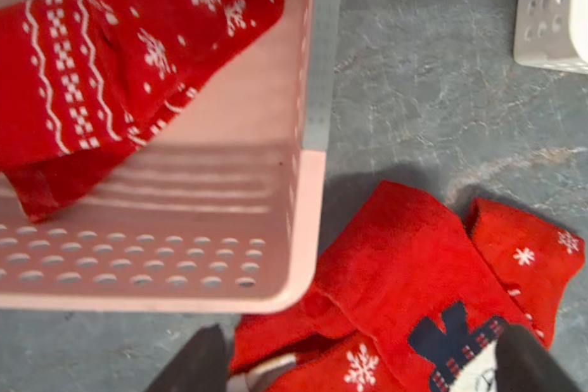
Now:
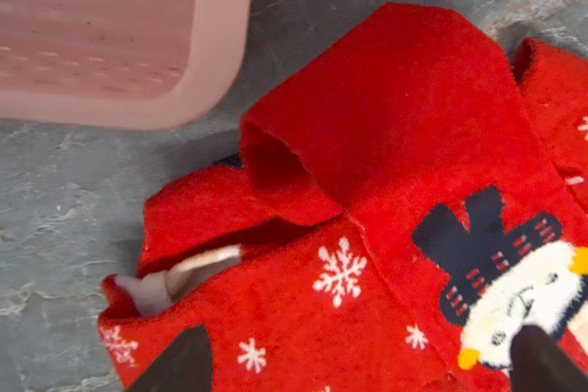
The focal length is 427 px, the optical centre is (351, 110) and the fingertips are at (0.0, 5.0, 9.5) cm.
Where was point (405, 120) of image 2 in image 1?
[398, 265]
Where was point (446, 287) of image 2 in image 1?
[432, 373]
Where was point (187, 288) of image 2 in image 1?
[261, 385]
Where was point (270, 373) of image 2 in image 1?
out of view
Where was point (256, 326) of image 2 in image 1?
out of view
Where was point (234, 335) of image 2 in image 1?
out of view
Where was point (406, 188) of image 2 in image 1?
[401, 307]
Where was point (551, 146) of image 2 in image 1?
[497, 270]
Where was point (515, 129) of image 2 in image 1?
[470, 264]
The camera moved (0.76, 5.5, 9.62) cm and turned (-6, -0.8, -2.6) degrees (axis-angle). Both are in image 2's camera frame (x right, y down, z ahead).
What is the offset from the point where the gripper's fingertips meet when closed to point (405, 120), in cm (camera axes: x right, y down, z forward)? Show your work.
Same point in image 1: (398, 265)
Lens distortion: small, but non-square pixels can throw off triangulation
Estimated depth ≈ 14.8 cm
Right of the camera = (x - centre x) · depth / focal length = (405 - 351) · 14.8 / 427 = 1.9 cm
Down from the camera = (y - centre y) · depth / focal length = (120 - 110) · 14.8 / 427 = 0.3 cm
Offset = (right, down, depth) - fingertips = (1.9, 0.3, 14.8) - (0.0, 5.0, 9.5) = (1.9, -4.7, 5.3) cm
Between the fingers? no
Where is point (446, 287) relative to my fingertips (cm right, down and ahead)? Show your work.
Same point in image 1: (432, 373)
Lens distortion: small, but non-square pixels can throw off triangulation
Estimated depth ≈ 17.3 cm
Right of the camera ≈ 3.8 cm
Down from the camera ≈ 6.7 cm
Offset = (right, down, depth) - fingertips = (3.8, 6.7, 17.3) - (0.0, 5.0, 9.5) = (3.8, 1.7, 7.8) cm
Between the fingers? no
